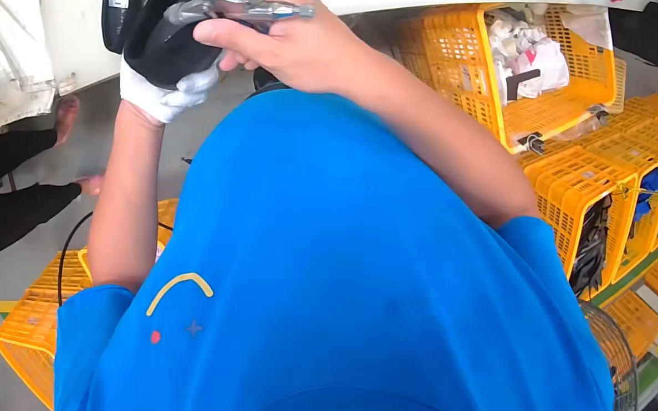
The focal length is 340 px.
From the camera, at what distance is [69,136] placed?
42.26 inches

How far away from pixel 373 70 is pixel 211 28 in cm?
12.1

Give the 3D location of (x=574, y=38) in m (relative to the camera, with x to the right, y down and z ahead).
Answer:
(0.896, -0.546, 0.863)

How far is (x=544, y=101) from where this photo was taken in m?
0.99

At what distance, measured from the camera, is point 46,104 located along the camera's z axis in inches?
18.55

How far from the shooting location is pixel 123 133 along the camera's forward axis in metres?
0.33

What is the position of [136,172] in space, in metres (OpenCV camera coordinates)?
(-0.217, -0.033, 0.339)

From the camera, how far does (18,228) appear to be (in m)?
0.82

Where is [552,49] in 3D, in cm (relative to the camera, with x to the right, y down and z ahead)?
(80.2, -50.4, 90.4)

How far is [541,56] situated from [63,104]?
184.7 cm

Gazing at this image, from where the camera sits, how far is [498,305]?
207 millimetres

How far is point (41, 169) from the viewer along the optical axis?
1008 mm

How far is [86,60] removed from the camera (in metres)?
0.46

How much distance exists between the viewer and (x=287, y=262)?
0.22 meters

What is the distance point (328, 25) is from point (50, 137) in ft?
4.57

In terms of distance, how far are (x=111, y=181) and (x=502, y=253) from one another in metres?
0.40

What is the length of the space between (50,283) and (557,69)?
2.21 meters
